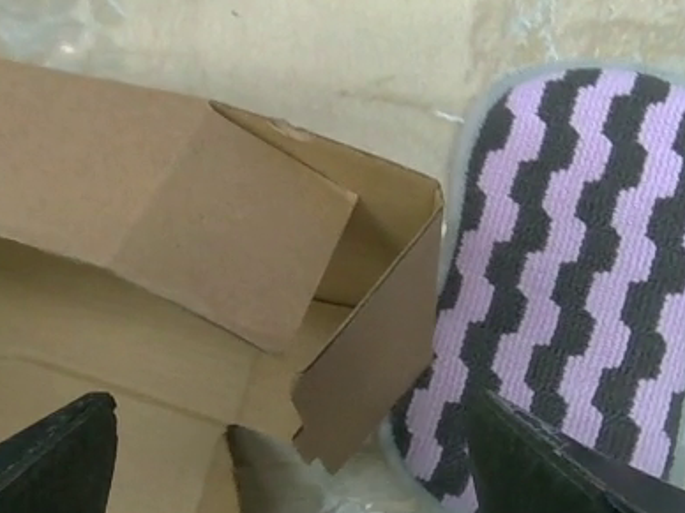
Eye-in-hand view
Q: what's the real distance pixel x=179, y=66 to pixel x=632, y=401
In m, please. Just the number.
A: 0.188
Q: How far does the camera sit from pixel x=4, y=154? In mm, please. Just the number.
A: 148
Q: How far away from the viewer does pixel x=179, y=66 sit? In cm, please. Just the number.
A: 25.6
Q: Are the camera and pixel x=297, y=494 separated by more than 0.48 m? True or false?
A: false
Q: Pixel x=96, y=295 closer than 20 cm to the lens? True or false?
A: false
